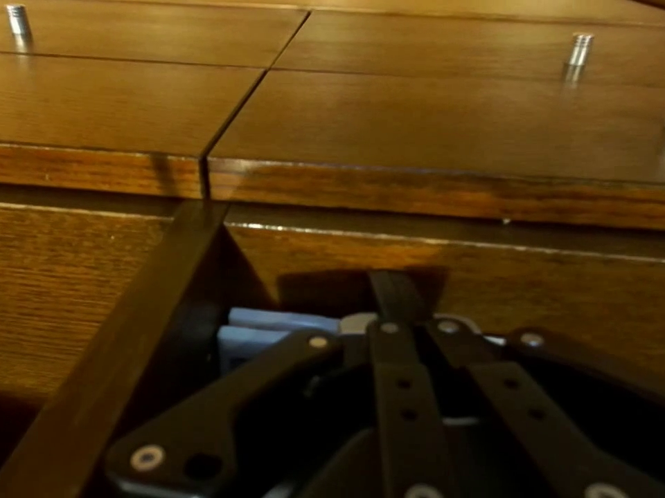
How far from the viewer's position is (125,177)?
0.169 m

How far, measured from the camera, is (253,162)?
16.3 centimetres

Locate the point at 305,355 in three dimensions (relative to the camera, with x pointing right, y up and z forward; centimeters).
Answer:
(-0.6, -2.4, 11.4)

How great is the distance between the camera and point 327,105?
21.5 cm

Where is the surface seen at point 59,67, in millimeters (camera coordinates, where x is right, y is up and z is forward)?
(-138, 92, 249)

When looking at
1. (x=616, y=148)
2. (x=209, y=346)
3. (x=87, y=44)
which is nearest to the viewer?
(x=209, y=346)

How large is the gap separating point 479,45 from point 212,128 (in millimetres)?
225

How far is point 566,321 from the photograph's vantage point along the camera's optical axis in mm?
175

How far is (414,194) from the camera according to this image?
166mm

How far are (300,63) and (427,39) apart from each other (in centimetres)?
11.5

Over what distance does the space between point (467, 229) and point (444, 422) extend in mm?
81

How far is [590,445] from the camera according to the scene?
0.082m

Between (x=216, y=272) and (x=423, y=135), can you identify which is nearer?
(x=216, y=272)

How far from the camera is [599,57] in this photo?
319 mm

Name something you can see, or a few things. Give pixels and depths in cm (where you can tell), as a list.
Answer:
- divider (117, 360): 10.7 cm
- flat books (259, 339)

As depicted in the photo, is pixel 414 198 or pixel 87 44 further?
pixel 87 44

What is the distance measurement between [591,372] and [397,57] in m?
0.231

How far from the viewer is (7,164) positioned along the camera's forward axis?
168 millimetres
